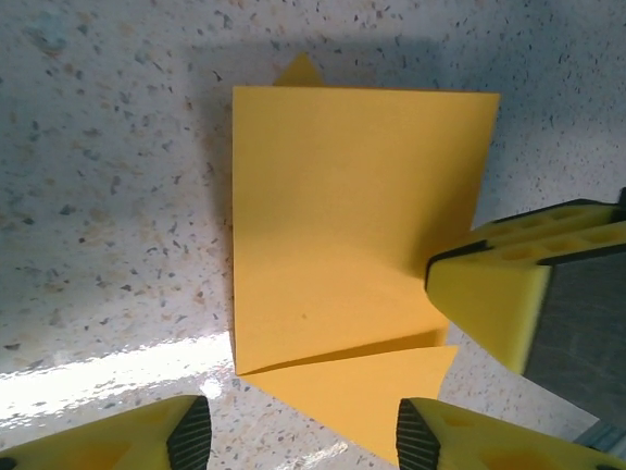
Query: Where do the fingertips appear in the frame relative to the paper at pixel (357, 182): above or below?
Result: Below
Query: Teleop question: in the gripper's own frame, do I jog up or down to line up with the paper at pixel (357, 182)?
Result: Up
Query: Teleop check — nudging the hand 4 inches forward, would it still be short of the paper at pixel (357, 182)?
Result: No
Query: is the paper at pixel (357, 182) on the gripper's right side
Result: Yes
